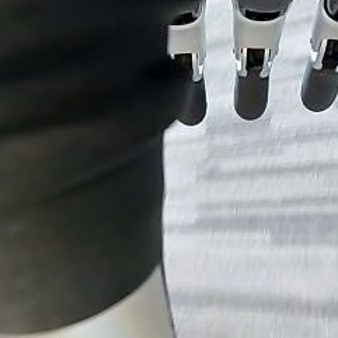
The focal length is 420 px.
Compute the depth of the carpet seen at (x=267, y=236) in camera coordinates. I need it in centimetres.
64.2 cm or so.
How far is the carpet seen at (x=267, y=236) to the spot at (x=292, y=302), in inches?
My estimate is 4.0 in.
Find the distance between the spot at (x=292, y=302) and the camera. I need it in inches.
The depth is 24.2 in.
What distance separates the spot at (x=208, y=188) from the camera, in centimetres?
70.5 cm or so.
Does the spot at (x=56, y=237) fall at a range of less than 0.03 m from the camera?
no
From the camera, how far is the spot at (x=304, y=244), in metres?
Its depth is about 0.605 m.
